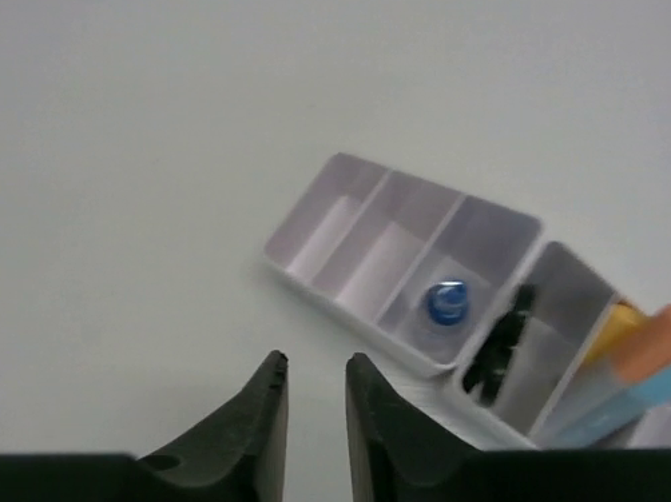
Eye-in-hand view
(1) How far laterally do the gripper fingers have to travel to be aligned with the organizer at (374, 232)? Say it as you would aloud.
Solution: Forty-one millimetres to the right
(2) How far in front of the end effector tip, along its axis, is the organizer? Say it as you would aloud.
Solution: Two hundred two millimetres
(3) What's the straight-line gap from fingertip to the yellow marker? Say it as you would aloud.
Solution: Two hundred one millimetres
